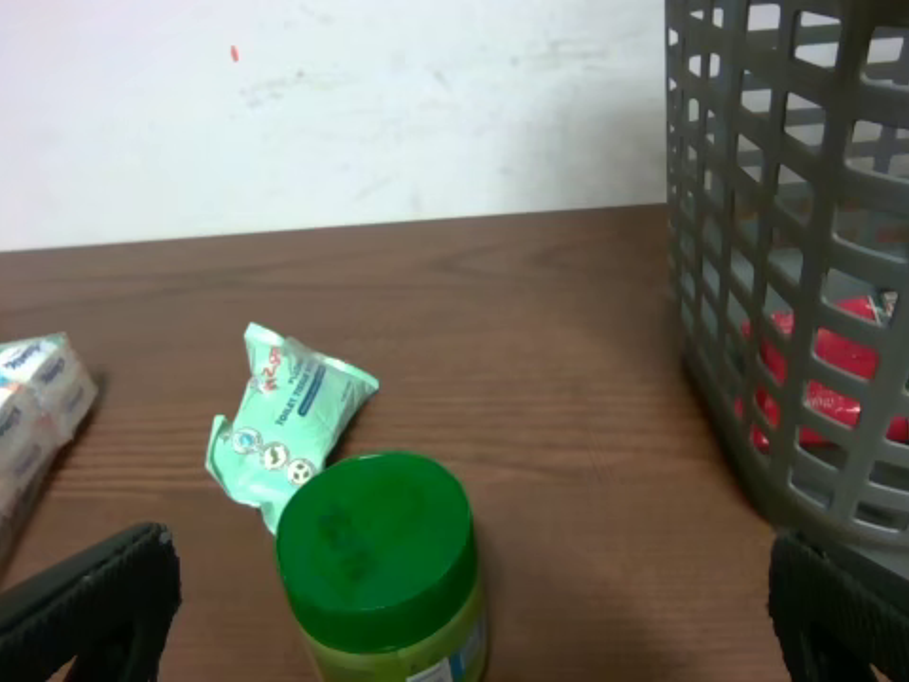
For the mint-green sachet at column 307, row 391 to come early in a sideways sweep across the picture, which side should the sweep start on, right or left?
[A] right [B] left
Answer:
B
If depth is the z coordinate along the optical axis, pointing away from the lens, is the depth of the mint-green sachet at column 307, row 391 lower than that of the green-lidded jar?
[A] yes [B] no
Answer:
B
